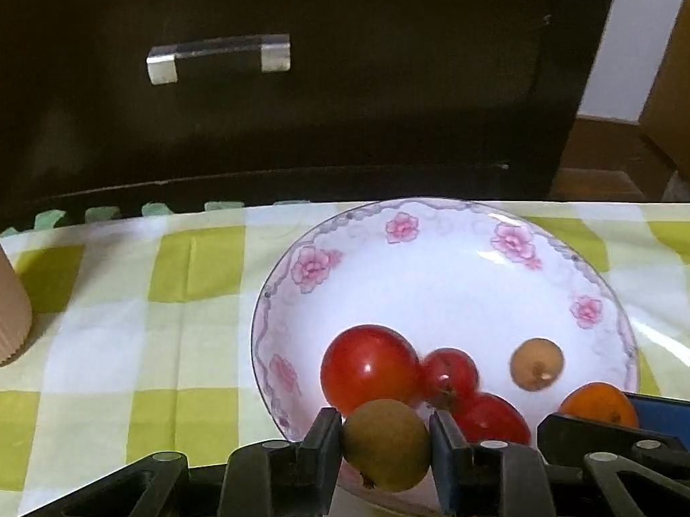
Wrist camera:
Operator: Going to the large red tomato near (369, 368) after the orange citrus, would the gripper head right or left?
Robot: left
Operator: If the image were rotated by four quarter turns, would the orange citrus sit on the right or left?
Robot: right
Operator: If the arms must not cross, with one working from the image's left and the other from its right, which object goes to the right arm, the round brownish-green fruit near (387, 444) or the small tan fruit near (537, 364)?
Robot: the small tan fruit
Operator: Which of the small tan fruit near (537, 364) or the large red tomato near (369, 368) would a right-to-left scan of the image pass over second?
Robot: the large red tomato
